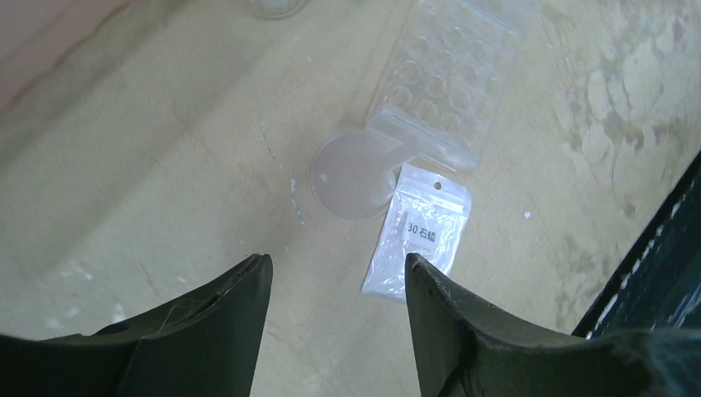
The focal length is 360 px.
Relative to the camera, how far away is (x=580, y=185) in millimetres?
296

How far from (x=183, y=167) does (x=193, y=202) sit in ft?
0.072

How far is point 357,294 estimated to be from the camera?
241 millimetres

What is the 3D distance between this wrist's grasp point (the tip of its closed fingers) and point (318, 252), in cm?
8.9

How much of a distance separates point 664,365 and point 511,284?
26.4cm

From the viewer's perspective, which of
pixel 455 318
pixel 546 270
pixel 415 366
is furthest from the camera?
pixel 546 270

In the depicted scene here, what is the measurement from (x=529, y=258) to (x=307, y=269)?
0.175 m

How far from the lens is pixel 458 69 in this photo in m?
0.269

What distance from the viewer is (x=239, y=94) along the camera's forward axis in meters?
0.227

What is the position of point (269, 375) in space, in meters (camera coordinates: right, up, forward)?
(-0.054, -0.109, 0.223)

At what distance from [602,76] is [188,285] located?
0.369m

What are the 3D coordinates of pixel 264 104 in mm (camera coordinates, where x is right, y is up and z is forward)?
(-59, 63, 231)

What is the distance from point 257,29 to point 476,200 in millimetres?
196

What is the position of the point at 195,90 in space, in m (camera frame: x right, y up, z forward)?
(-0.100, 0.069, 0.220)

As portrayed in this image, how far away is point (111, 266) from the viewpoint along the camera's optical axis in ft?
0.667

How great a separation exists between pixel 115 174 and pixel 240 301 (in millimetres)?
154

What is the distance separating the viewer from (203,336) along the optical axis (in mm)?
81

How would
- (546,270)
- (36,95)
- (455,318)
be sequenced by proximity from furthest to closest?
1. (546,270)
2. (36,95)
3. (455,318)

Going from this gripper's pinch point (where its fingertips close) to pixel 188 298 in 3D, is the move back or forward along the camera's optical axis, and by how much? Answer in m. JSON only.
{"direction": "back", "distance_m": 0.055}

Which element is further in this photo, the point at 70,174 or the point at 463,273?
the point at 463,273

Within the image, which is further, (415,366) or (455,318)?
(415,366)

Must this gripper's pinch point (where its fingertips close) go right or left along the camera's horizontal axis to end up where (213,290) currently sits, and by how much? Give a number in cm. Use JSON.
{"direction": "left", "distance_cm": 3.2}

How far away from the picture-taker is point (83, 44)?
0.673ft

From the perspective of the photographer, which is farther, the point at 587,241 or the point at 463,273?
the point at 587,241

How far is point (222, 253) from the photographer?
21.9 cm

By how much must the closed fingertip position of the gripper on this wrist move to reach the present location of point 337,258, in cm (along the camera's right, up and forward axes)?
(-0.4, -1.3, 9.0)

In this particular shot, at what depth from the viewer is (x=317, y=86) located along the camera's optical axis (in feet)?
0.790
